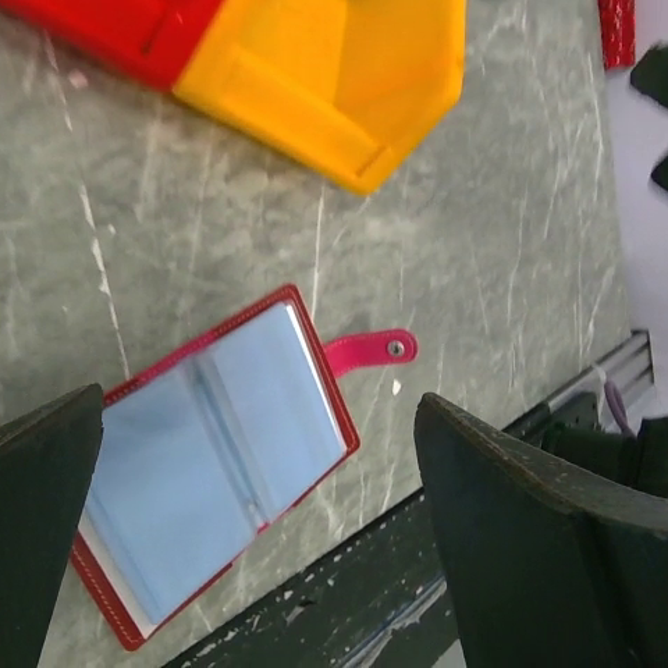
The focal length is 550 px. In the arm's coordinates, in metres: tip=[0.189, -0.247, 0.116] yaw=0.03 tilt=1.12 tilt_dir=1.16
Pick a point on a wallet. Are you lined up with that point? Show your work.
Wallet: pixel (228, 430)
Spot straight below the gripper: (101, 391)
Offset right in the picture ≈ 0.060 m
Offset up in the picture ≈ -0.019 m
Picture right, in the arm's axes = (cos(yaw), sin(yaw)) = (cos(0.03), sin(0.03)) = (1.000, 0.030)
Picture up, in the arm's axes = (-sin(yaw), cos(yaw)) = (-0.030, 1.000)
Move = offset right × picture right + offset up × picture up = 0.060 × (1.000, 0.030) + (-0.019) × (-0.030, 1.000) = (0.061, -0.017) m
Goal = tip + move = (0.189, -0.247) + (0.061, -0.017) = (0.250, -0.264) m
Distance to move = √(0.061² + (-0.017)²) = 0.063 m
Lined up (within 0.02 m)? 0.063 ≥ 0.02, so no
